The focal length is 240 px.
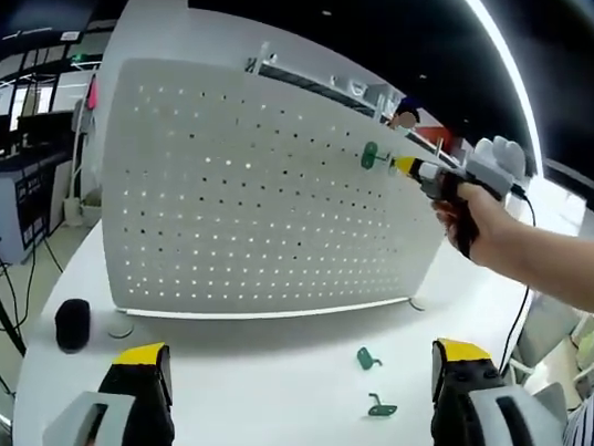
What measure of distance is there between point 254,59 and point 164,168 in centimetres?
257.7

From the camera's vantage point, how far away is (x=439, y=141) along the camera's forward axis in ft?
10.713

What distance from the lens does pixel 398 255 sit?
18.98 inches

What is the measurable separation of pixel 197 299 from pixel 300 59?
302.0 centimetres

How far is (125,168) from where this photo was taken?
0.225m

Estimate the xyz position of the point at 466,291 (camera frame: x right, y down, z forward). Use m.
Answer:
(0.689, 0.268, 0.741)

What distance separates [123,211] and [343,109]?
1.081 feet

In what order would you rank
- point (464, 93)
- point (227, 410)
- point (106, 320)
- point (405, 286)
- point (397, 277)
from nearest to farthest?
point (227, 410) < point (106, 320) < point (397, 277) < point (405, 286) < point (464, 93)

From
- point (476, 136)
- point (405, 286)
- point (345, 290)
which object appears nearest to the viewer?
point (345, 290)

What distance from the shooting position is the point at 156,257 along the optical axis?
0.926ft

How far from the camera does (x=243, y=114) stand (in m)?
0.260

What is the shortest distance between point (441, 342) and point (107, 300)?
0.458 meters

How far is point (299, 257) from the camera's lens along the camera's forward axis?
376 mm

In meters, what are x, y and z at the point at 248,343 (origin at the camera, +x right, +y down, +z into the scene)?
(-0.078, 0.190, 0.331)

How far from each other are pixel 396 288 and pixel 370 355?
0.812ft

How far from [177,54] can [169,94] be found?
8.579 ft

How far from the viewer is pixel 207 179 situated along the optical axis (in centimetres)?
27.5

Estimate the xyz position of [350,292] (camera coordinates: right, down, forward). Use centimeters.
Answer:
(11.1, 14.4, 46.4)

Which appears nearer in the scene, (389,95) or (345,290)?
(345,290)

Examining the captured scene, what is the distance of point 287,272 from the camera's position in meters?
0.378

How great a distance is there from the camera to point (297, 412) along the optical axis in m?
0.231

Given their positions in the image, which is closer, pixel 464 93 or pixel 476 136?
pixel 464 93

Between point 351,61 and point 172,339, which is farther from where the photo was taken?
point 351,61
